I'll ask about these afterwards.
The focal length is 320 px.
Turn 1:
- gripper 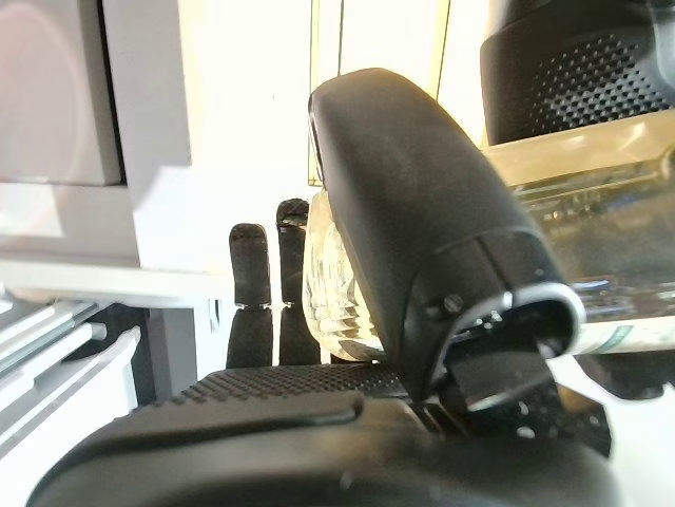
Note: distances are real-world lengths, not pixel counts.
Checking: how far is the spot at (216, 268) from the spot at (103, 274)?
around 9.4 centimeters

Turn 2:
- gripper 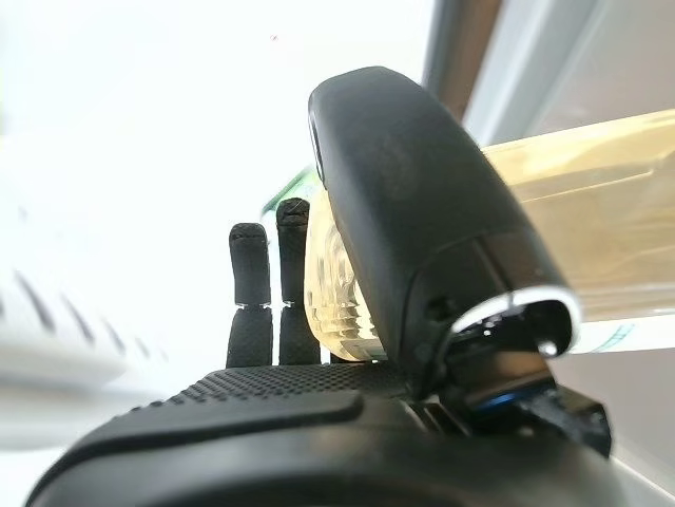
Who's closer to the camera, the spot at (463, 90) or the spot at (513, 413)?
the spot at (513, 413)

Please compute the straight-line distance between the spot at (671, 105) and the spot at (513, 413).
around 25.0 centimeters

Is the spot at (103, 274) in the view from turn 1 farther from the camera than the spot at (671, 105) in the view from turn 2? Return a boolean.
true

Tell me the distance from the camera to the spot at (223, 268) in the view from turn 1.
around 22.7 centimeters

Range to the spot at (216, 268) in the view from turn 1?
around 22.7 centimeters

